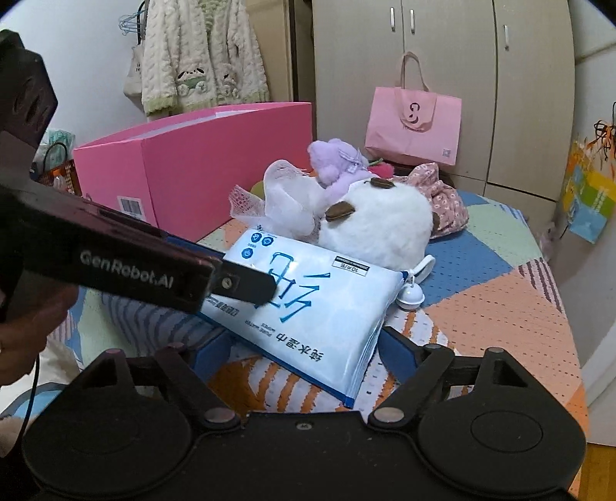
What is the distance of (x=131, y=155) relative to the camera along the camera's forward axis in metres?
0.189

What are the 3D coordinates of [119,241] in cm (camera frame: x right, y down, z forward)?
(-5.5, -0.8, 7.3)

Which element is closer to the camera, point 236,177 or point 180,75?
point 236,177

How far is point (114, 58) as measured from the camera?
3.151 feet

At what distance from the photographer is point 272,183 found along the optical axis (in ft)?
0.695

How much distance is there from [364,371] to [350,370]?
12 mm

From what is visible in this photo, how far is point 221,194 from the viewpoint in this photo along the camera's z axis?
27.7cm

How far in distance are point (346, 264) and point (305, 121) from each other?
30.1 cm

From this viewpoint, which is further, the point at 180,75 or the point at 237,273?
the point at 180,75

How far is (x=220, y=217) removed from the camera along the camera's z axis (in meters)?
0.286

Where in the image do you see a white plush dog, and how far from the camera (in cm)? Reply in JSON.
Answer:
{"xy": [381, 227], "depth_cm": 16.9}

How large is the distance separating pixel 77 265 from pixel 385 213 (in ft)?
0.523

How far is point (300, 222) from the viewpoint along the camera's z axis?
207 millimetres

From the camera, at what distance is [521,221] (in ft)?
0.997

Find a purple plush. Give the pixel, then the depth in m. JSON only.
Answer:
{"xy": [339, 161], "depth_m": 0.253}

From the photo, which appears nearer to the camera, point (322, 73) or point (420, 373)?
point (420, 373)

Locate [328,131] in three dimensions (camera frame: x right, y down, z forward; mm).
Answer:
(102, -550, 1073)

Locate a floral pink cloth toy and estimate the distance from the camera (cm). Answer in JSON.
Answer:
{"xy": [443, 196], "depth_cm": 24.6}

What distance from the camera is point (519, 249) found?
0.795 ft

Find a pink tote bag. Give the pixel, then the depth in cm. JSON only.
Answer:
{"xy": [414, 123], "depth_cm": 82.2}

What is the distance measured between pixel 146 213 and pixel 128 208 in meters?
0.035
